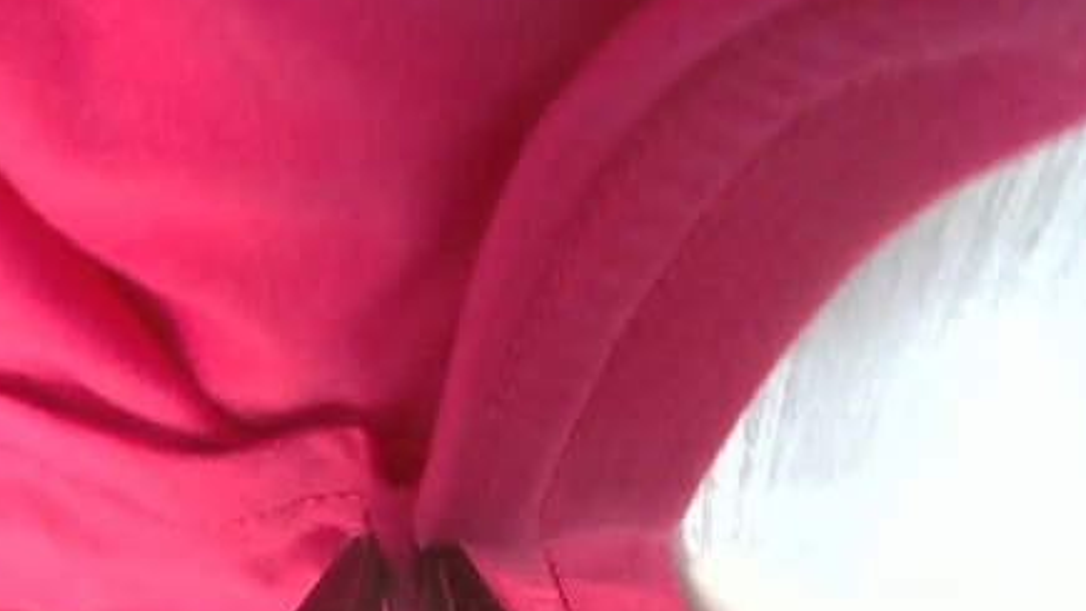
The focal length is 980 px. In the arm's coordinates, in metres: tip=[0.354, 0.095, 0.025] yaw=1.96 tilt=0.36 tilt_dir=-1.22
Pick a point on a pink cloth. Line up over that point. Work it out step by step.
Pink cloth: pixel (405, 527)
Going straight down, the gripper lands at: (393, 566)
Offset right in the image ≈ 0.002 m
Offset up in the image ≈ 0.012 m
Image right, in the arm's axes = (cos(yaw), sin(yaw)) = (cos(1.96), sin(1.96)) = (-0.379, 0.925)
Image up, in the arm's axes = (-sin(yaw), cos(yaw)) = (-0.925, -0.379)
Move = offset right × image right + offset up × image up = 0.002 × (-0.379, 0.925) + 0.012 × (-0.925, -0.379) = (-0.012, -0.003) m
Target = tip + move = (0.354, 0.095) + (-0.012, -0.003) = (0.342, 0.092) m
Length of the move = √((-0.012)² + (-0.003)²) = 0.012 m
Lined up already (within 0.02 m)? 0.012 < 0.02, so yes
